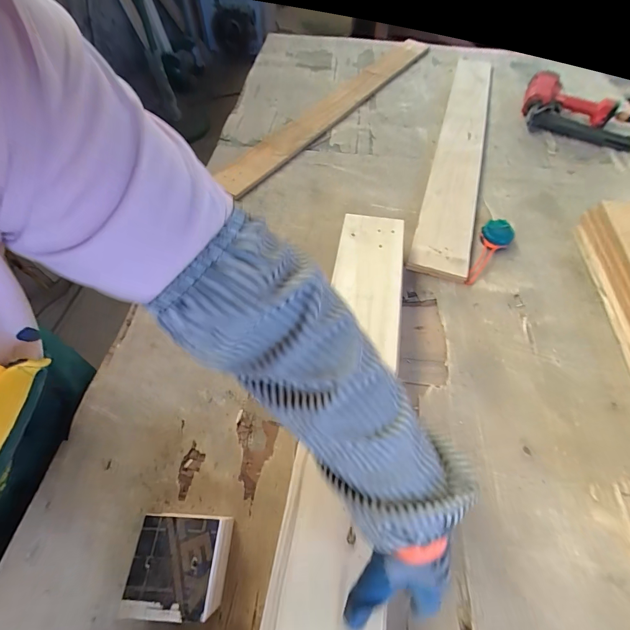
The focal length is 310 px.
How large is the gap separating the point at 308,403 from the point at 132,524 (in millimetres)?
390

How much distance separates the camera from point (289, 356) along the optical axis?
0.217 meters

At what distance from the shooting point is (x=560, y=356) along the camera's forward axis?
0.546m

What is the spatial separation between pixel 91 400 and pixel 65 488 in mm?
127

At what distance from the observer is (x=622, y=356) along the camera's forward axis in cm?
53.5

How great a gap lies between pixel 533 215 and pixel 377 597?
2.583ft

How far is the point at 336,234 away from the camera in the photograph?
696 millimetres

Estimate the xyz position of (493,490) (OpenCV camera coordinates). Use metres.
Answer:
(0.253, 0.249, 0.445)

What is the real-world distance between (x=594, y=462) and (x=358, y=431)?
45.8 centimetres

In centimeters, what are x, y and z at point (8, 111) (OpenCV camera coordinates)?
(-11.9, -7.9, 12.2)

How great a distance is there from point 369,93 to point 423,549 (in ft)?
3.165

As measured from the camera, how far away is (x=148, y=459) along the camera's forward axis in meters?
0.467

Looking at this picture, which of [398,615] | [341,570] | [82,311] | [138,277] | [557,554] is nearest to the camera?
[138,277]

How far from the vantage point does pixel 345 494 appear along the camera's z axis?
27.6 centimetres

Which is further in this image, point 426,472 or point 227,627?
point 227,627

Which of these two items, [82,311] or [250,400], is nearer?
[250,400]

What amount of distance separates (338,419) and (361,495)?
0.085m

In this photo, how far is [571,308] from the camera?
59.3 cm

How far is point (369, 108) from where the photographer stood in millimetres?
843

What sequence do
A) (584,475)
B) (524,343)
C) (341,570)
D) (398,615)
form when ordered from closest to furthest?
(341,570)
(398,615)
(584,475)
(524,343)

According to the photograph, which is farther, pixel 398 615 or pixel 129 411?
pixel 129 411

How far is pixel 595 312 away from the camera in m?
0.586

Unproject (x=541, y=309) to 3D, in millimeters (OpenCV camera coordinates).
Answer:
(426, -11, 593)
